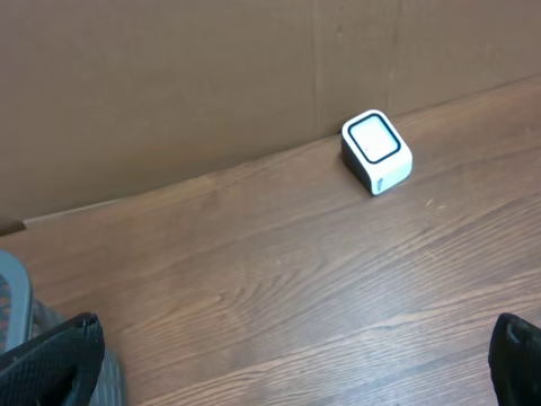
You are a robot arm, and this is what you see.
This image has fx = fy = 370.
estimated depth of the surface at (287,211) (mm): 676
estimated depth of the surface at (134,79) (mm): 570
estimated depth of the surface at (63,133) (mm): 626
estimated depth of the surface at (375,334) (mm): 537
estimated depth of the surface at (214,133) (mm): 693
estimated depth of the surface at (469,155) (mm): 678
